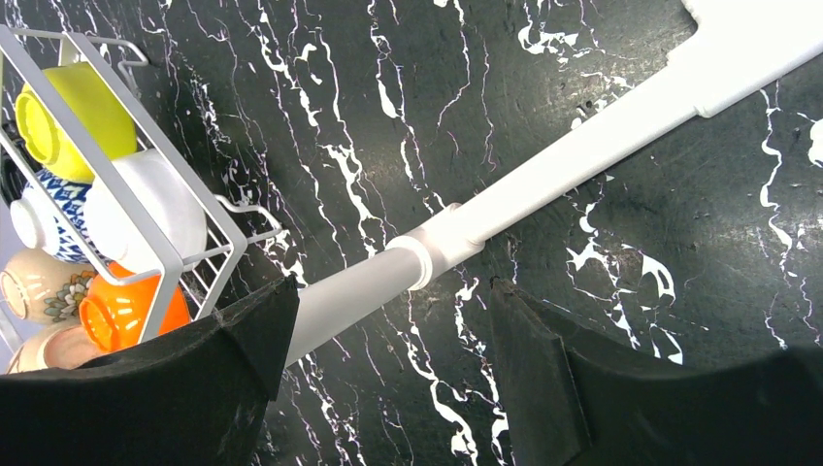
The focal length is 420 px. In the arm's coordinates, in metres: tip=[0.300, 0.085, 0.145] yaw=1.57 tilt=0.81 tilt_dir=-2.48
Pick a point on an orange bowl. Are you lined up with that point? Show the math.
Orange bowl: pixel (115, 305)
Going straight down, the gripper lands at: (500, 225)
Gap right in the image ≈ -0.323 m
Gap up in the image ≈ -0.098 m
Image right, in the arm's axes = (cos(yaw), sin(yaw)) = (cos(1.57), sin(1.57)) = (0.001, 1.000)
Image up, in the arm's axes = (-sin(yaw), cos(yaw)) = (-1.000, 0.001)
Move = gap right × image right + gap up × image up = -0.323 × (0.001, 1.000) + (-0.098) × (-1.000, 0.001) = (0.098, -0.323) m
New position = tip + move = (0.300, 0.085) + (0.098, -0.323) = (0.398, -0.238) m
Distance to move = √(0.098² + (-0.323)²) = 0.338 m
Lined up (within 0.02 m)? 0.338 ≥ 0.02, so no
